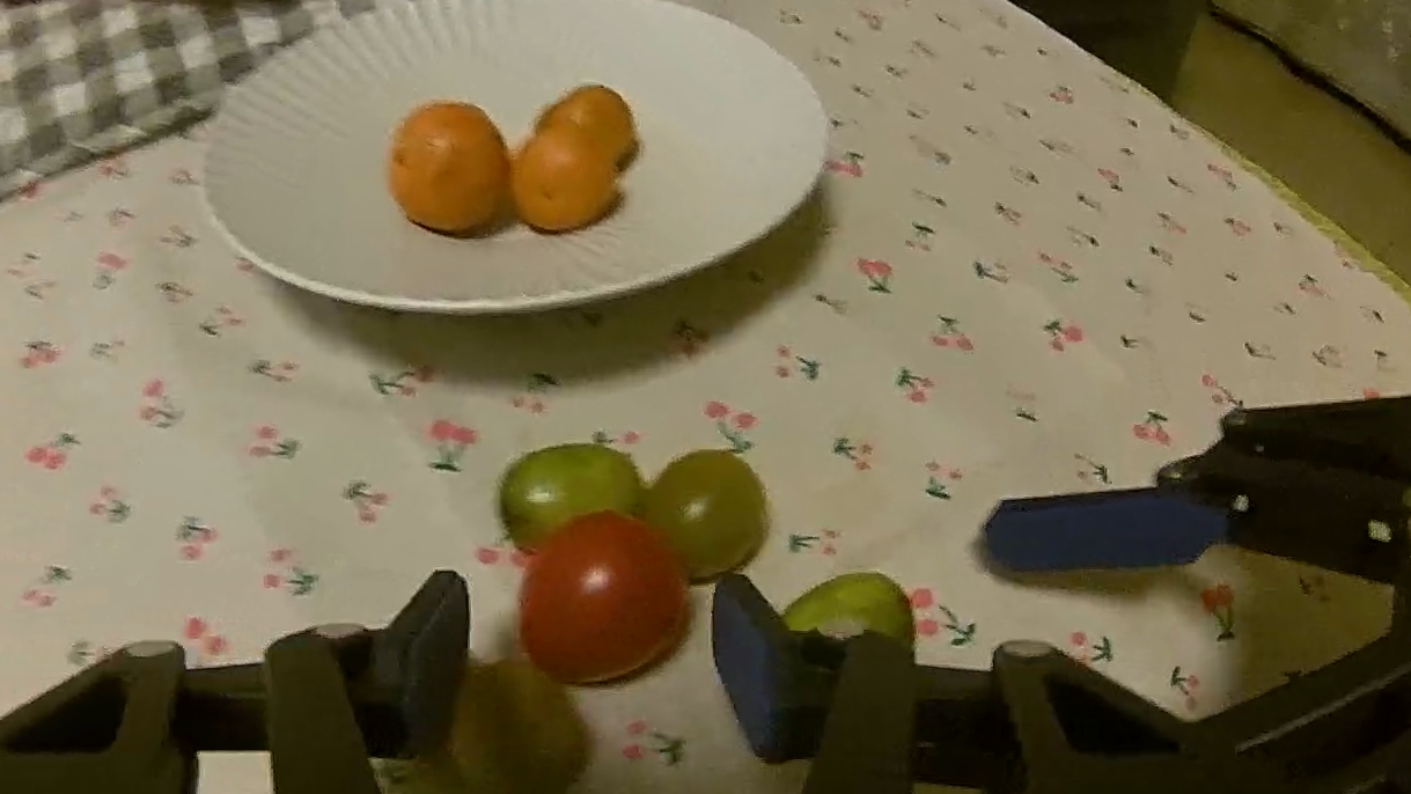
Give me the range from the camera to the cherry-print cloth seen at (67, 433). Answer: 23 cm
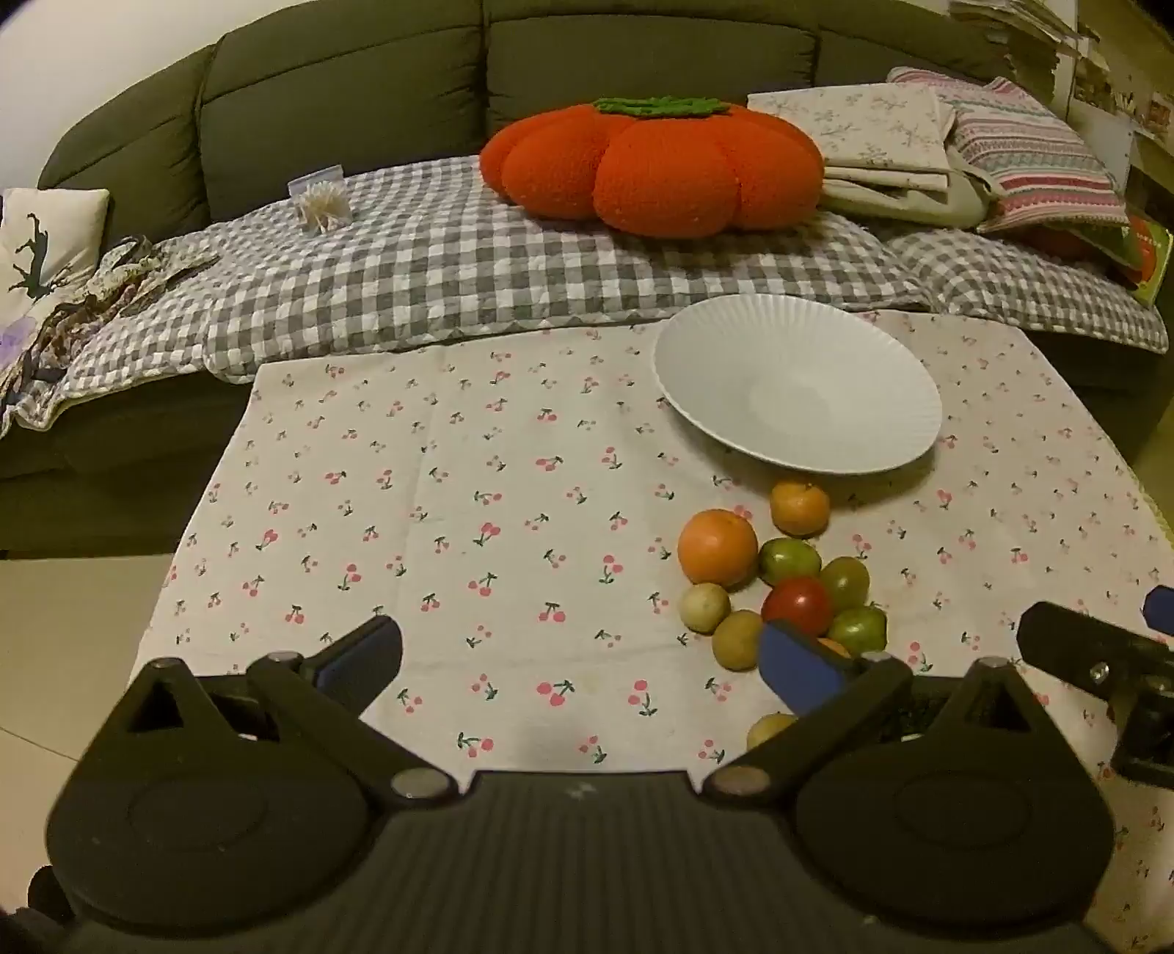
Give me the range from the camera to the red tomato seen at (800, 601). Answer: 24 cm
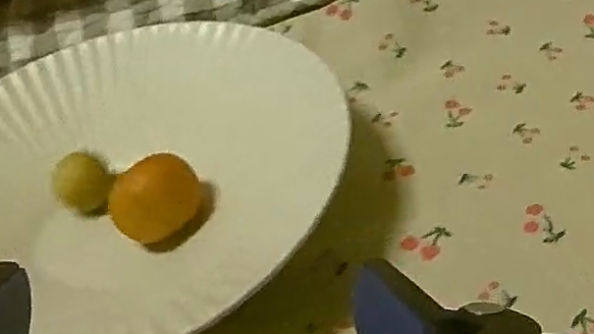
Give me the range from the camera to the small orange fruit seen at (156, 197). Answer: 27 cm
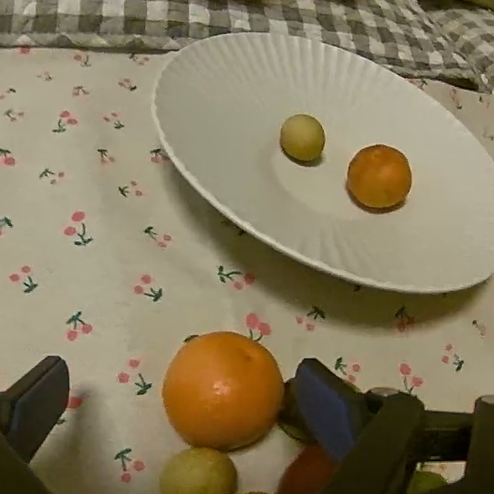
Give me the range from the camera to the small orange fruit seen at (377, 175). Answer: 26 cm
